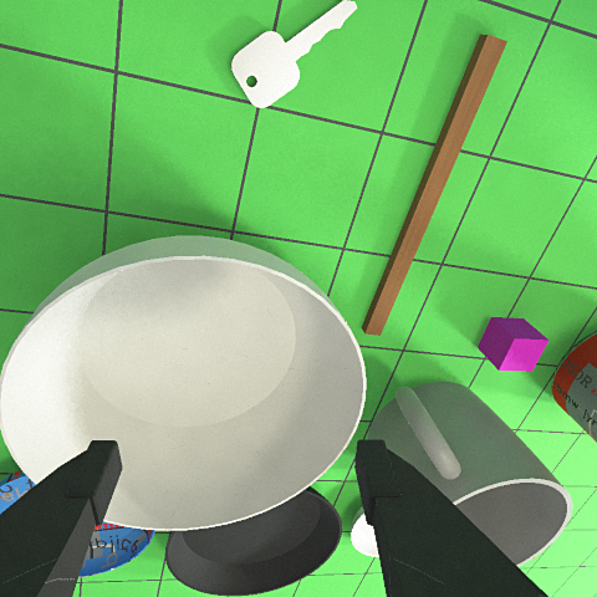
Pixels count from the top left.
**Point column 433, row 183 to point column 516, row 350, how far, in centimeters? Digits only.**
10.1

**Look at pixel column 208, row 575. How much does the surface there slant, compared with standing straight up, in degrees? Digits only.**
29

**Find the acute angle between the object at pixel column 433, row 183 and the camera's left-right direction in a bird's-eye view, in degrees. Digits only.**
74

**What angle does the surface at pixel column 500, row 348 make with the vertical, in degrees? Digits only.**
1

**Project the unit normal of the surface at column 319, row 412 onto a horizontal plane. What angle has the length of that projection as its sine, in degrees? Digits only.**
71

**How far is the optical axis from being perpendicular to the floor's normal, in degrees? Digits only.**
57

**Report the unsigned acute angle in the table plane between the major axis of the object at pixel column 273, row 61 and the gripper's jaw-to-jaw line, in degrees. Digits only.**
32

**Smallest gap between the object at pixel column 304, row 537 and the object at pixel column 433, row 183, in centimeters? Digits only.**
10.0

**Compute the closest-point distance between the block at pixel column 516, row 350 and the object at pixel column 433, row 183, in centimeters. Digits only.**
6.2

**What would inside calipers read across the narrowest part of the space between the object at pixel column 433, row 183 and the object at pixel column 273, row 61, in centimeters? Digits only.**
5.1

